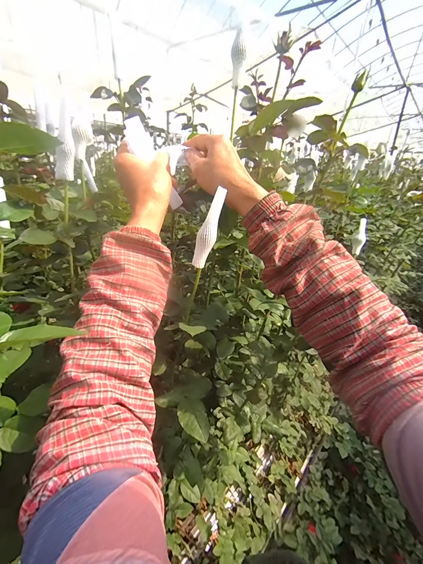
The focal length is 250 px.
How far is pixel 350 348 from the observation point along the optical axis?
0.27 meters

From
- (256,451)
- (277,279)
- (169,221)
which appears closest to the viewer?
(277,279)

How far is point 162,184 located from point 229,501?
1.11m

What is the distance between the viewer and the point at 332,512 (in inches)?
41.33

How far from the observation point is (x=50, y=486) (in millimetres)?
182

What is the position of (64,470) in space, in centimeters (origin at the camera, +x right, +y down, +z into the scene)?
(-10.7, 13.8, 18.5)

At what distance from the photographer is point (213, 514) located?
0.90 meters

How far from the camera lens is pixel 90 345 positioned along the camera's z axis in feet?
0.81

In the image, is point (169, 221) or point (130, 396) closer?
point (130, 396)

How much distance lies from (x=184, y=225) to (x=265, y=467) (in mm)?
1091

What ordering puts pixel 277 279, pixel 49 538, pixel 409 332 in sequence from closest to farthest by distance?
1. pixel 49 538
2. pixel 409 332
3. pixel 277 279

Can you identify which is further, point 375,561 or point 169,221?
point 375,561

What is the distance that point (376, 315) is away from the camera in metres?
0.27

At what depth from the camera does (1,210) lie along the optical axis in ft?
1.02

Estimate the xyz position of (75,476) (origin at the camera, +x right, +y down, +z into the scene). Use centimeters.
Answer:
(-9.9, 14.2, 18.5)

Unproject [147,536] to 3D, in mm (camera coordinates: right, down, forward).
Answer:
(-42, 168, 167)

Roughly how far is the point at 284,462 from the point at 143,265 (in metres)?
1.20

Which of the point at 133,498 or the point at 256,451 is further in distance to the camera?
the point at 256,451

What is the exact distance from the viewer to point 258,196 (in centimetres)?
31.6

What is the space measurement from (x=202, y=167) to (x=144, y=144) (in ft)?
0.33

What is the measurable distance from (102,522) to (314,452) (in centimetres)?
130.3

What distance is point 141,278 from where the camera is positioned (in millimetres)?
288

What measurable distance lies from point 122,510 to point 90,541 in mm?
22
